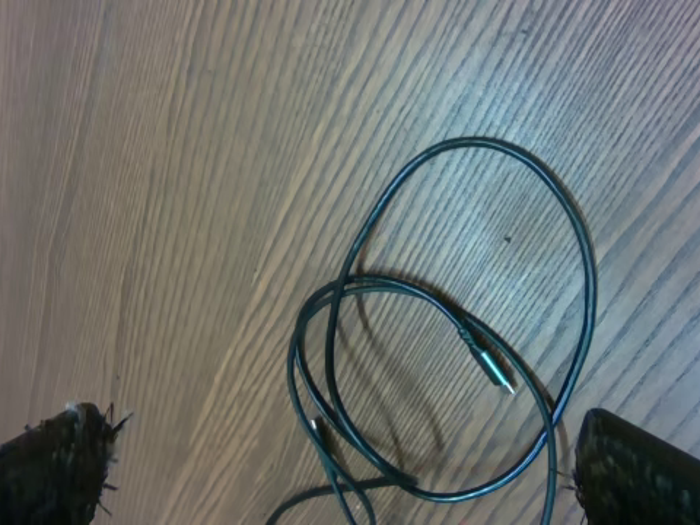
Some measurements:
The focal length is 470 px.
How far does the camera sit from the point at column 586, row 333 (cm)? 22.6 cm.
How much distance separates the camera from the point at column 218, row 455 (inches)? 15.1 in.
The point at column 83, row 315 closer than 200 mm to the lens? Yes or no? No.
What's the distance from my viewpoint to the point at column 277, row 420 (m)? 0.342 m.
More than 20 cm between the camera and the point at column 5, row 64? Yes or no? Yes.
